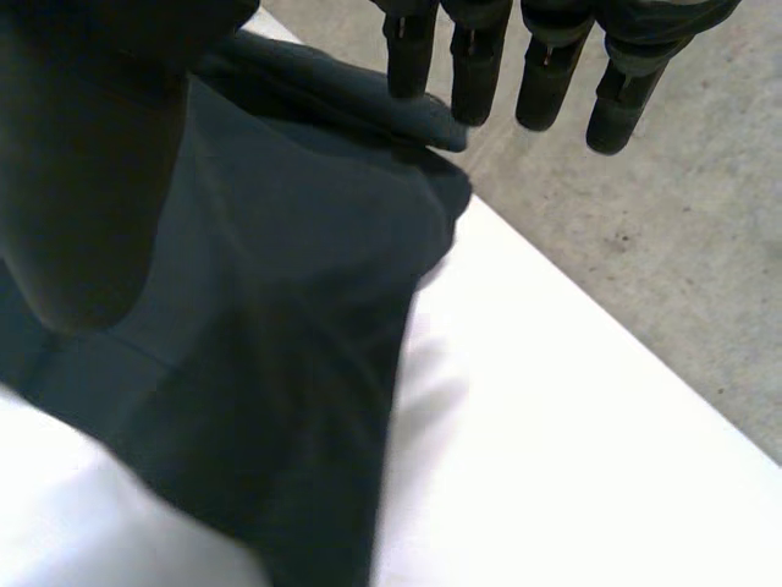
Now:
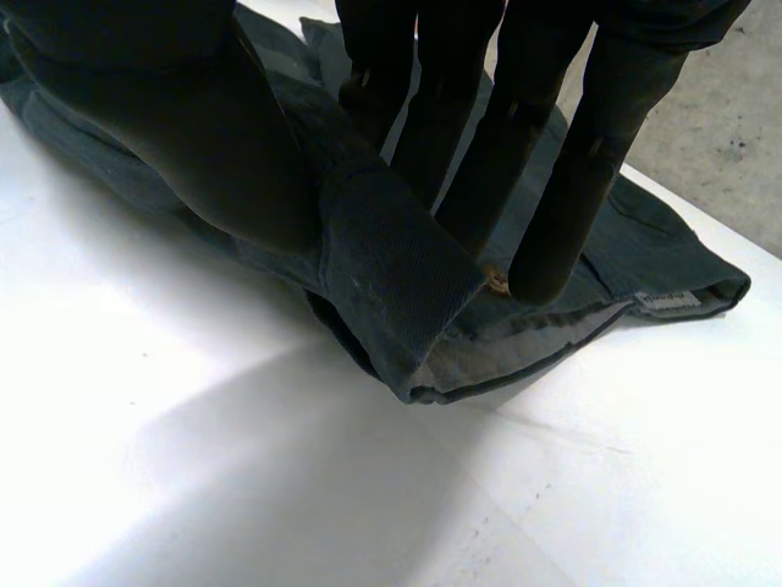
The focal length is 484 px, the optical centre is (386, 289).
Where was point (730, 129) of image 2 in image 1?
[616, 221]
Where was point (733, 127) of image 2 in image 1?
[619, 221]
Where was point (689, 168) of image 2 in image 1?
[579, 252]
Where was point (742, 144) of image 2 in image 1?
[625, 238]
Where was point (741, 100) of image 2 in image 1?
[626, 197]
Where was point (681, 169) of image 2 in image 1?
[572, 251]
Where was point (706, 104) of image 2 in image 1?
[598, 195]
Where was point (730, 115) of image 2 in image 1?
[617, 209]
